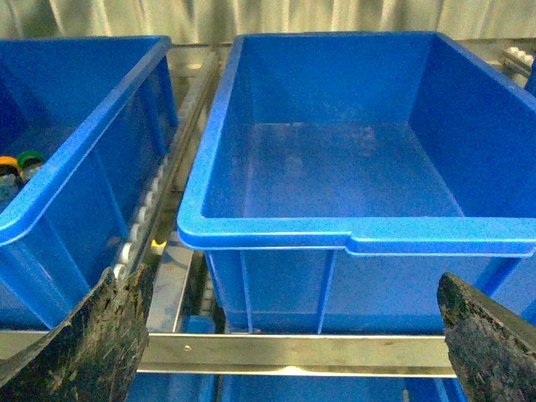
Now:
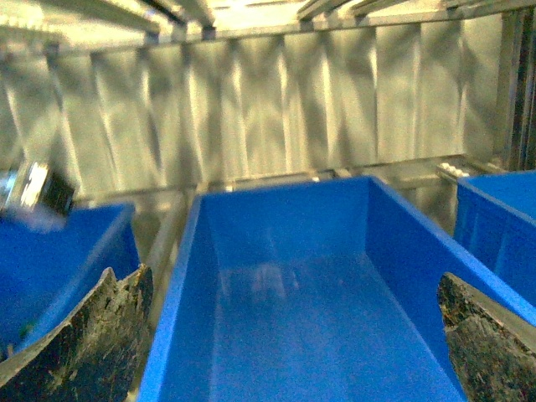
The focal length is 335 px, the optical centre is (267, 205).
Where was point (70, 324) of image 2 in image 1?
on the gripper
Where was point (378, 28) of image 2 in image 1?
out of view
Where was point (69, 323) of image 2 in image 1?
on the gripper
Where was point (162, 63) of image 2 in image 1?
out of view
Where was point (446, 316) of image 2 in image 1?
on the gripper
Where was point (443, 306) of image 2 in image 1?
on the gripper
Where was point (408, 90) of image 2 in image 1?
out of view
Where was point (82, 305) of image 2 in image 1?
on the gripper
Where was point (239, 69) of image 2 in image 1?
out of view
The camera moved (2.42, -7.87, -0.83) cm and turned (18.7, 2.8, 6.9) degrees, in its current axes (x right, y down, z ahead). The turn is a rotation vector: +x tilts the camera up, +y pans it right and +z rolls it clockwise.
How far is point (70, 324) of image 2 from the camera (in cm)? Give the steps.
Same point in image 1: it moves with the camera, so can't triangulate
Depth: about 7.6 cm
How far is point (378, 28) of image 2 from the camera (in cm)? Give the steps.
Same point in image 1: out of view, so can't triangulate
Depth: about 92.1 cm
